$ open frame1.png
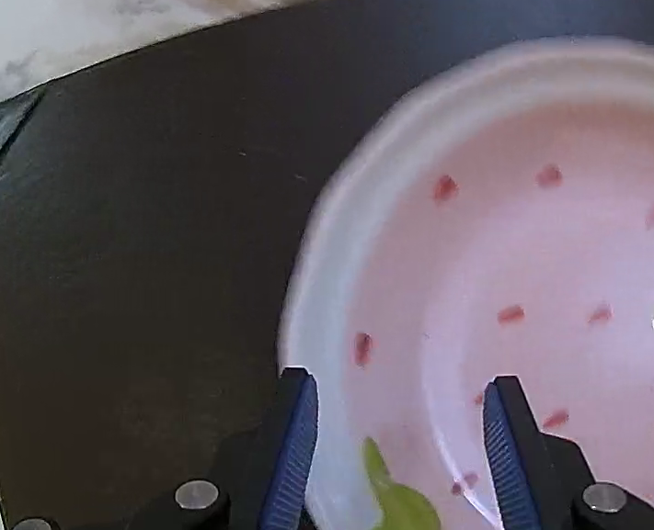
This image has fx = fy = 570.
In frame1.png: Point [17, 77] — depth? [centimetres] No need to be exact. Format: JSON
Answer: {"answer_cm": 24}
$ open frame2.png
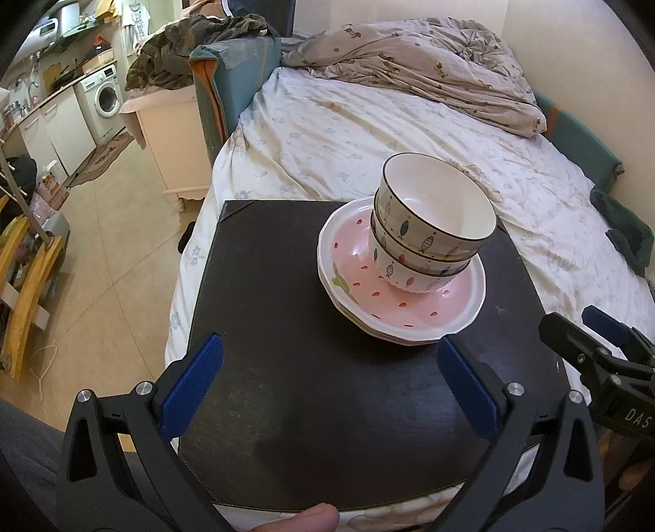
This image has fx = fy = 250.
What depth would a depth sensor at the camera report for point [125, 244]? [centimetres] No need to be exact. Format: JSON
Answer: {"answer_cm": 87}
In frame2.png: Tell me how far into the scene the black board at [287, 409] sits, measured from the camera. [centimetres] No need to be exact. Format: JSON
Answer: {"answer_cm": 21}
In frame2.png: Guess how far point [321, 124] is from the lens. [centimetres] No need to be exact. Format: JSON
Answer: {"answer_cm": 53}
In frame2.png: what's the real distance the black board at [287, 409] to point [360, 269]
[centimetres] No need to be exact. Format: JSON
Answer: {"answer_cm": 17}
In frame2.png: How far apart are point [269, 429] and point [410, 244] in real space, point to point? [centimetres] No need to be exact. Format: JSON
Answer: {"answer_cm": 21}
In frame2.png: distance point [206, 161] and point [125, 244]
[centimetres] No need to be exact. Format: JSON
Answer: {"answer_cm": 58}
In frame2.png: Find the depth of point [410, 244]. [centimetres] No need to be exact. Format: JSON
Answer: {"answer_cm": 19}
